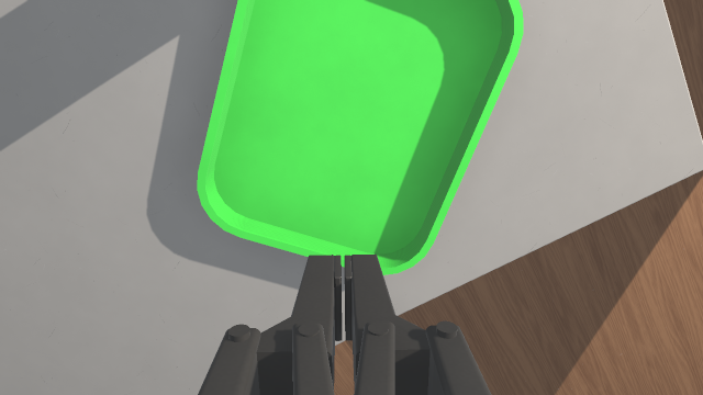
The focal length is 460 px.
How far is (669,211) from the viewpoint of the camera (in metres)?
1.30

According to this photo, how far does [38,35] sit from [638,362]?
1778mm

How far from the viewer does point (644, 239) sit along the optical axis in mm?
1336

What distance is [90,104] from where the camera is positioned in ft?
1.24

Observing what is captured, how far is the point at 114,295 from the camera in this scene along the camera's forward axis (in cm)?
44.4

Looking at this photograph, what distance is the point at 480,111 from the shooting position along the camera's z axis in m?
0.36

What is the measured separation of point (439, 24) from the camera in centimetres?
36.1

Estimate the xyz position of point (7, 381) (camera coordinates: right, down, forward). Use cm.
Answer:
(-36.1, 19.3, 47.7)

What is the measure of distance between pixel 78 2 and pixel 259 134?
0.17 metres

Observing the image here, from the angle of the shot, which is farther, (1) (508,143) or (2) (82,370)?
(2) (82,370)

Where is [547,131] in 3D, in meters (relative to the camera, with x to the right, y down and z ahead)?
(0.171, -0.058, 0.397)

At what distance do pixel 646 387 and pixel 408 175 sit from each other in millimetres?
1614

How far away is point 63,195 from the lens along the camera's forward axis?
0.41 metres

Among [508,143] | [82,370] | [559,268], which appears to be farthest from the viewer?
[559,268]

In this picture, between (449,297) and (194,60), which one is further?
(449,297)

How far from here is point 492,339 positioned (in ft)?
4.75

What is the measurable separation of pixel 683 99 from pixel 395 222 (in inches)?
10.57
